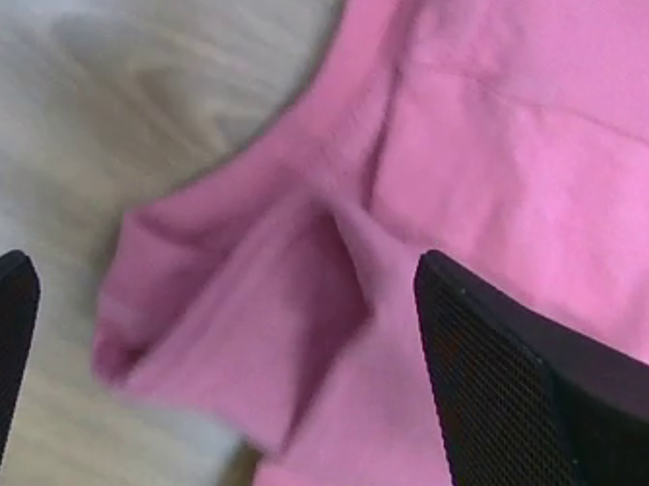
For alignment with the pink cloth at (x=589, y=88), what lateral step should the arm take in centimetres? Roughly is fine.
=> Right by 11 cm
gripper pushed 10 cm where it points... still short of the pink cloth at (x=589, y=88)?
=> Nope
